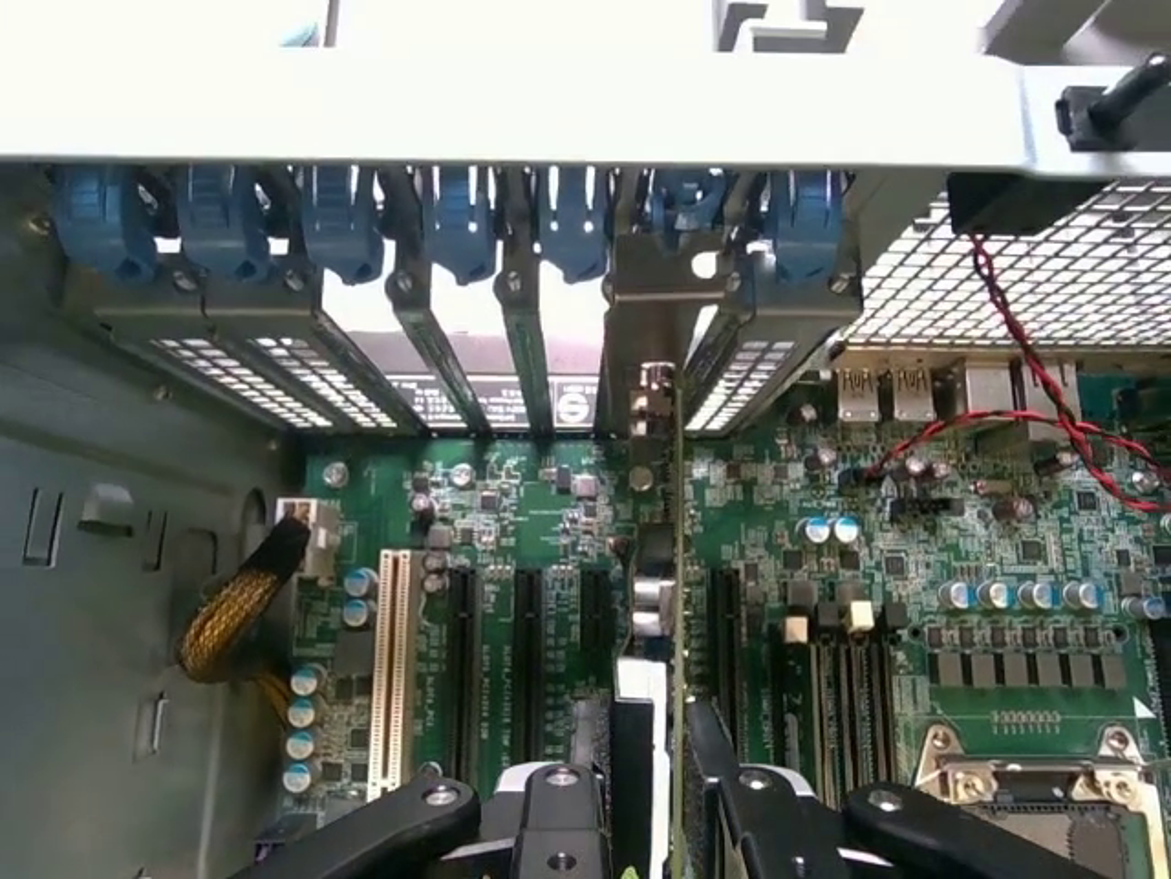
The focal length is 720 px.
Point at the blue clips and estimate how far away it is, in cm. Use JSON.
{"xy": [458, 222], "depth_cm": 12.1}
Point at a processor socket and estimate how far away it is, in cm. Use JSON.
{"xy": [1025, 806], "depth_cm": 21.8}
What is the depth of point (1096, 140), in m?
0.096
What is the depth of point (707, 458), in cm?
24.0
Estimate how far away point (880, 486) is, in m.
0.238
